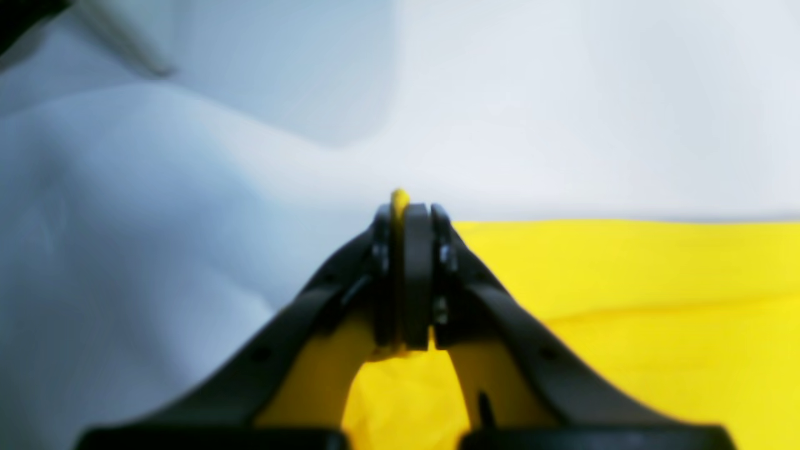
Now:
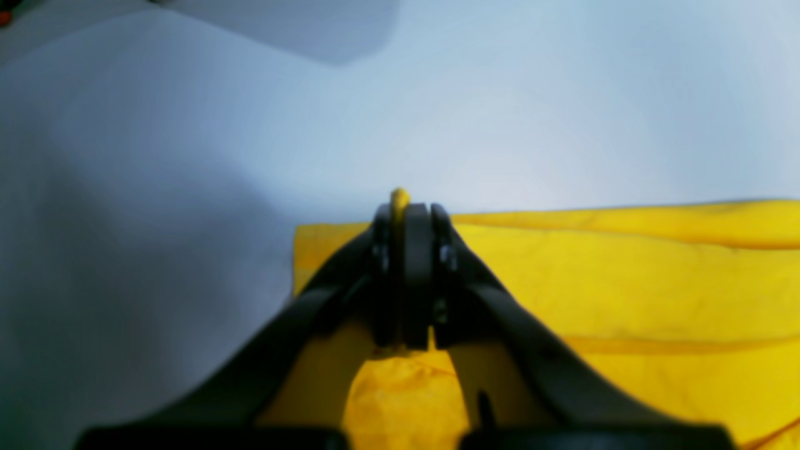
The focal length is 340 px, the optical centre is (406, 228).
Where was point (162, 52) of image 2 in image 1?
[171, 115]
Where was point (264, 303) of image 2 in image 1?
hidden
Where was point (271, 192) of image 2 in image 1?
[271, 264]
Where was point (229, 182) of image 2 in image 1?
[230, 251]
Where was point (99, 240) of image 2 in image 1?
[93, 304]
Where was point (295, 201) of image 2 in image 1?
[295, 274]
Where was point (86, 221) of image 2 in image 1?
[81, 283]
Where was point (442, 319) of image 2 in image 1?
on the gripper
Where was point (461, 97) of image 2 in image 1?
[460, 178]
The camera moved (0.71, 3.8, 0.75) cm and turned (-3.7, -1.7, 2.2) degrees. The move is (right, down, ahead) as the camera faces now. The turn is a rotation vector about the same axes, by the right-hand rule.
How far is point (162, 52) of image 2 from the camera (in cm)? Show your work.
Same point in image 1: (171, 115)
Lens distortion: small
Corrected for the turn = (171, 115) rotated by (3.7, 1.7, -2.2) degrees = (176, 102)
Shift in y = 102 − 52 = 50 px
Pixels from centre = 102 − 228 = -126 px
Depth = (focal length × move down − pixels from centre × move ahead) ÷ shift = (340 × 3.8 − (-126) × 0.75) ÷ 50 = (1292 − (-94.5)) ÷ 50 = 1386.5 ÷ 50 = 27.7 cm
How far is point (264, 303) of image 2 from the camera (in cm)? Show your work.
Same point in image 1: hidden, so can't triangulate
Estimated depth ≈ 22.4 cm
